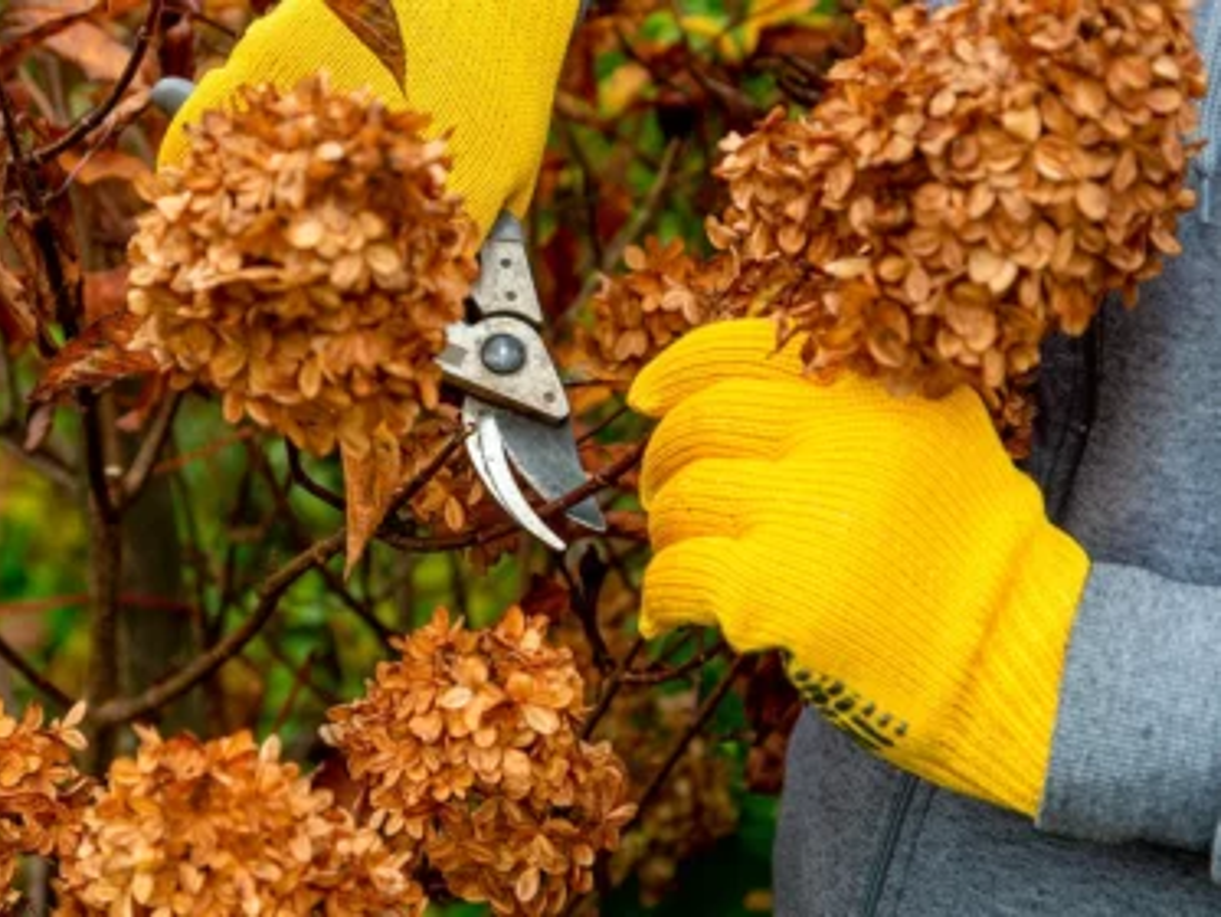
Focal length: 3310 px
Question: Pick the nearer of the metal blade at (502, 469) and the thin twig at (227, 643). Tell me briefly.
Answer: The metal blade.

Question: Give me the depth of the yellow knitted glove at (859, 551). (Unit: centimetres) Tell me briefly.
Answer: The camera is 84.0 centimeters from the yellow knitted glove at (859, 551).

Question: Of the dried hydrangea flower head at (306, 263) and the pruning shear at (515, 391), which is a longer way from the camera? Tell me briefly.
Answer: The pruning shear, I'd say.

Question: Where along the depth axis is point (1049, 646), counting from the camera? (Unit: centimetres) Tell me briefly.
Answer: 84.2 centimeters, roughly.

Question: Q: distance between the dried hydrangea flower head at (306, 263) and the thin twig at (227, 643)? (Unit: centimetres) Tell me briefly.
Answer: That's roughly 32.1 centimeters.

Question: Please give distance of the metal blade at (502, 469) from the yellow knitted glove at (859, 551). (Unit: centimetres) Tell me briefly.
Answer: Approximately 11.5 centimeters.

